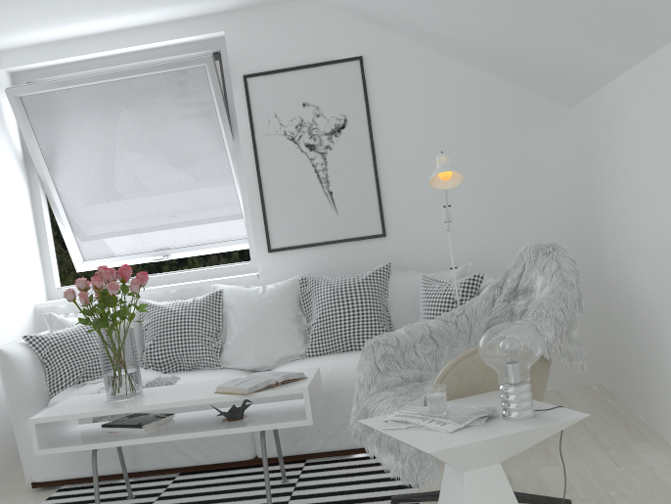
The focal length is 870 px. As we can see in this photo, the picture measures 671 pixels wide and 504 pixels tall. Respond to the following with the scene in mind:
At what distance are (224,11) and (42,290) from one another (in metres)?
2.09

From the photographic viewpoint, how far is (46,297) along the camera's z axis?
555 centimetres

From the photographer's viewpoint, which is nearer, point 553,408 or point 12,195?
point 553,408

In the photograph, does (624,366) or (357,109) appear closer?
(624,366)

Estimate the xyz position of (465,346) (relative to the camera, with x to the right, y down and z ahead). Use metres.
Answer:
(0.53, 0.39, 3.53)

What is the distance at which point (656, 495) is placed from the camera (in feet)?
10.5

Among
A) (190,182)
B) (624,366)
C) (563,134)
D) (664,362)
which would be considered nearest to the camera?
(664,362)

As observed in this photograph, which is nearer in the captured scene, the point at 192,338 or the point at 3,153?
the point at 192,338

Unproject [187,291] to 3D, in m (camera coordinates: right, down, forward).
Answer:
(-0.92, 0.24, 5.34)

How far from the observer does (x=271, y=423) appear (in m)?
3.54

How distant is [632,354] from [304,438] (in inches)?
65.6

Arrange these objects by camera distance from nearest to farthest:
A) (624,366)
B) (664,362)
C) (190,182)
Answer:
(664,362) → (624,366) → (190,182)

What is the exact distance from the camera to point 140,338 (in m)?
4.96

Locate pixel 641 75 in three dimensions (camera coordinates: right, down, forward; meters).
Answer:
(1.23, -0.71, 3.57)

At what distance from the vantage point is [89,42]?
5.33 metres

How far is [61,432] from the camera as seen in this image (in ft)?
12.7

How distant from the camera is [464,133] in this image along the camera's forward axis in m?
5.15

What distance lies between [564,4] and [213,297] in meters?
2.57

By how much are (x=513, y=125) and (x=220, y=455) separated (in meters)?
2.52

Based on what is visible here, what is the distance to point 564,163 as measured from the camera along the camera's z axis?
16.8 feet

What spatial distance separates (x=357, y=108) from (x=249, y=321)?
144 centimetres

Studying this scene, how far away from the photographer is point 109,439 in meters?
3.63

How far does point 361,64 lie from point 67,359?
7.82ft
